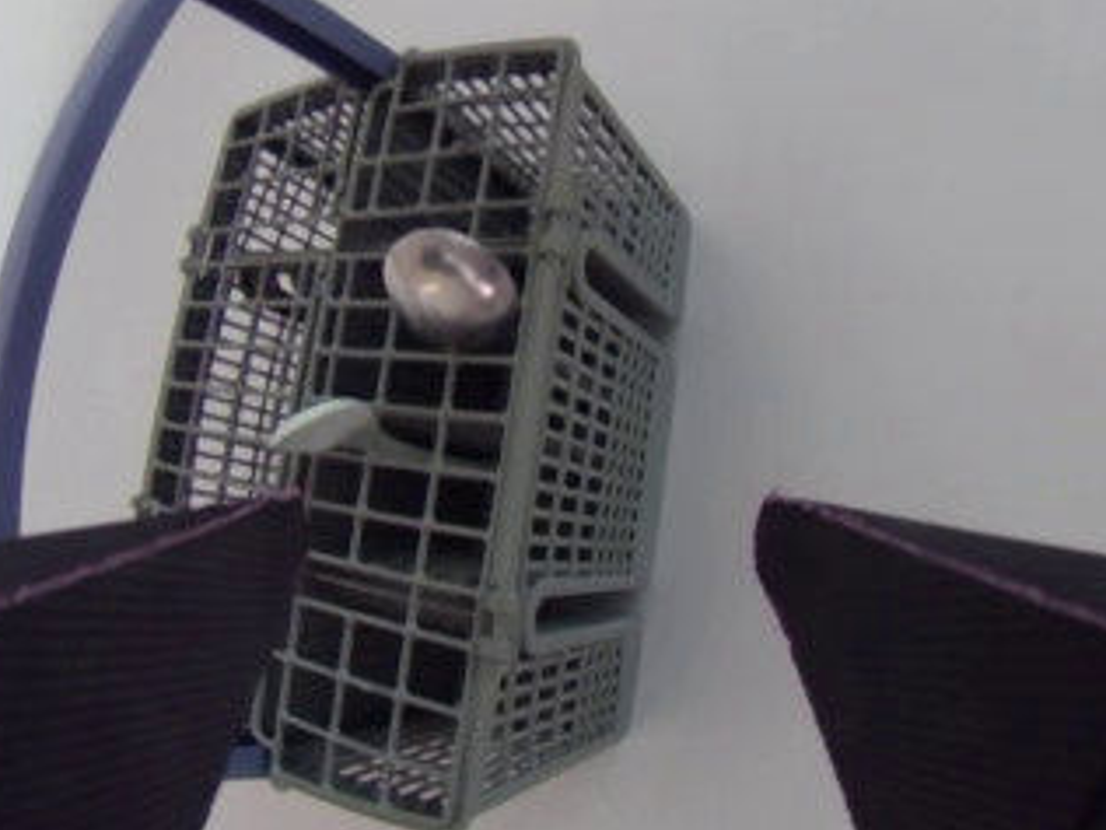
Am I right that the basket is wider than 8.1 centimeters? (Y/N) Y
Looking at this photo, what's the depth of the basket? approximately 22.2 centimeters
